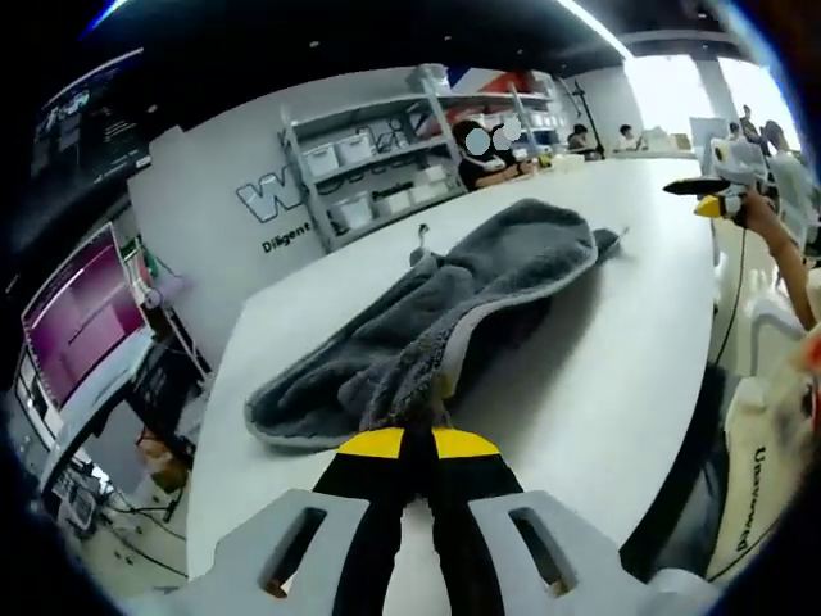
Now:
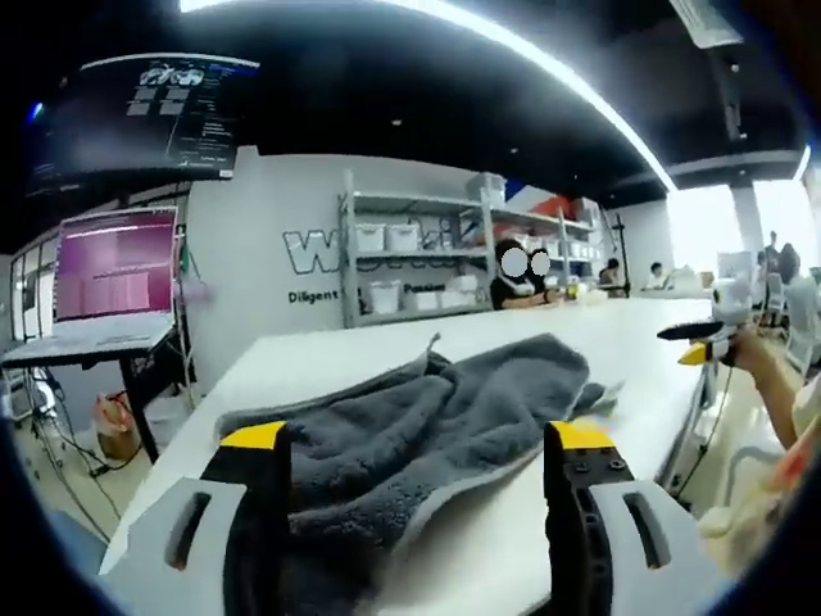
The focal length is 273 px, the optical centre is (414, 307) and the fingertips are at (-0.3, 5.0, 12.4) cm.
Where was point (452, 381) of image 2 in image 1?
[466, 267]
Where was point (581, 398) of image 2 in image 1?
[598, 244]
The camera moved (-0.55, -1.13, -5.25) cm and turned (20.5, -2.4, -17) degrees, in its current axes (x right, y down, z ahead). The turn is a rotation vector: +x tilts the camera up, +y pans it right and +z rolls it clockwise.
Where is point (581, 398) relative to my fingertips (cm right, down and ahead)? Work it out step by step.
In image 1: (598, 244)
Lens distortion: large, but it has little effect on this depth
Without the rotation = (598, 244) rotated by (-20.5, 2.4, 17) degrees = (615, 402)
Parallax in x = 615 - 581 = 34 px
Pixels from centre = 615 - 414 = 201 px
Depth = (focal length · move right - pixels from centre · move ahead) / parallax = (273 · (-0.55) - 201 · (-5.25)) / 34 = (-150.15 - (-1055.25)) / 34 = 905.1 / 34 = 26.6 cm
Right of the camera ≈ 19.8 cm
Down from the camera ≈ 10.8 cm
From the fingertips = (right, down, depth) - fingertips = (19.8, 10.8, 26.6) - (-0.3, 5.0, 12.4) = (20.1, 5.8, 14.2) cm
Would closing now pinch that exact spot? no
